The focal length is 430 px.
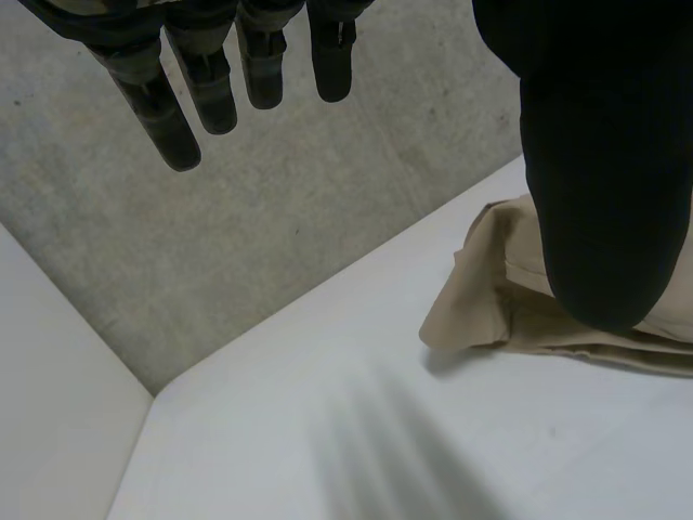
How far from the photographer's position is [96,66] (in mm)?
601

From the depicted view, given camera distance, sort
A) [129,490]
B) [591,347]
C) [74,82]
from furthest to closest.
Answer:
[74,82] > [129,490] > [591,347]

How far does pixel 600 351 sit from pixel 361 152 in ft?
1.684

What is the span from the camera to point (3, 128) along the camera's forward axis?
0.593 metres

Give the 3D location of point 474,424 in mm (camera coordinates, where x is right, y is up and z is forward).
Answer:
(90, -113, 298)

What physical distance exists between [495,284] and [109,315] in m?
0.607

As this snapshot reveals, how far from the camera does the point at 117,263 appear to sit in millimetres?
667

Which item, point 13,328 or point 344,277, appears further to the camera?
point 344,277

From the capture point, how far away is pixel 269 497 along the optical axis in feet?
1.129

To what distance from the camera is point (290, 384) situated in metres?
0.488

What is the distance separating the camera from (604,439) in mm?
240

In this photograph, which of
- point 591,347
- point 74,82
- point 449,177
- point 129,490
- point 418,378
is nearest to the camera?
point 591,347

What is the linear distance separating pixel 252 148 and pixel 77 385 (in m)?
0.416

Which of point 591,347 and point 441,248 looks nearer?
point 591,347

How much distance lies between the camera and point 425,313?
47.0cm

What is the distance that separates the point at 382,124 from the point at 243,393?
0.477 meters

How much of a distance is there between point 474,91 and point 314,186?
327 millimetres

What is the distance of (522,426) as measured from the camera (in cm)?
27.6

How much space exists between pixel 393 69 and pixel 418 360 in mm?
508

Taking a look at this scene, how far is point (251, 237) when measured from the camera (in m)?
0.705

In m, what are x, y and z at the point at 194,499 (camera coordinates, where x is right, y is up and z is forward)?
(-0.144, -0.222, 0.396)

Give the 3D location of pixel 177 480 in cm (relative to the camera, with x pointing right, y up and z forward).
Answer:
(-17.9, -22.8, 44.2)

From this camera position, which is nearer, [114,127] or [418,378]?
[418,378]
